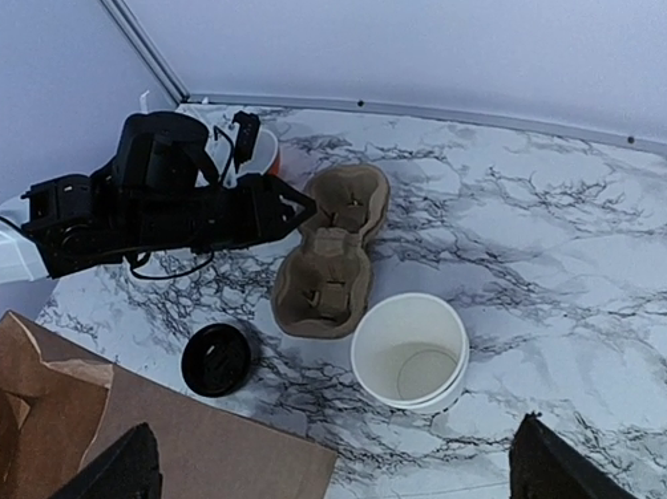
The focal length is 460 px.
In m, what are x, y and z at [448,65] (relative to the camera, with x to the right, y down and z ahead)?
(0.155, -0.245, 0.569)

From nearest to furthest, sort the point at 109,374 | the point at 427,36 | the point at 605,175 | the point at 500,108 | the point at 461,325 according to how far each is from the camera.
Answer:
the point at 109,374
the point at 461,325
the point at 605,175
the point at 427,36
the point at 500,108

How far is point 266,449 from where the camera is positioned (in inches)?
11.78

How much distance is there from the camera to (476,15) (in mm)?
480

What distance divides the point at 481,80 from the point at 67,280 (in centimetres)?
74.6

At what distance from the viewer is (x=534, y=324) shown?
429mm

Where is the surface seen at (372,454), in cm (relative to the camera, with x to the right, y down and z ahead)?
(3.8, 20.1, 41.9)

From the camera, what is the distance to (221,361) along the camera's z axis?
522mm

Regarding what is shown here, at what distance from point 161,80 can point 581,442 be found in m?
0.956

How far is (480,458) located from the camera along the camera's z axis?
382 mm

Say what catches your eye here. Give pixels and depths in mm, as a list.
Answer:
- cup carrier (331,259): 498 mm

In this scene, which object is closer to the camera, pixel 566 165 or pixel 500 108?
pixel 566 165

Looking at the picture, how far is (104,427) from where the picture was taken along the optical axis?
0.171 metres

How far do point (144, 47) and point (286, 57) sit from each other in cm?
34.1

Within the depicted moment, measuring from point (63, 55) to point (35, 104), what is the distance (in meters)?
0.106

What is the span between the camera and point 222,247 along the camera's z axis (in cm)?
45.1

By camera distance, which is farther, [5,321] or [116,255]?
[116,255]

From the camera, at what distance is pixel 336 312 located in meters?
0.498
